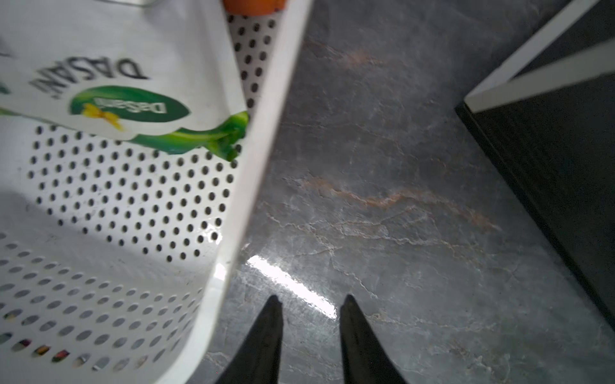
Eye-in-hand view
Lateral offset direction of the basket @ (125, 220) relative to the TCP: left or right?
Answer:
Left.
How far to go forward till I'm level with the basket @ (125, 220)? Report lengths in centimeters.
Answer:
8.7 centimeters.
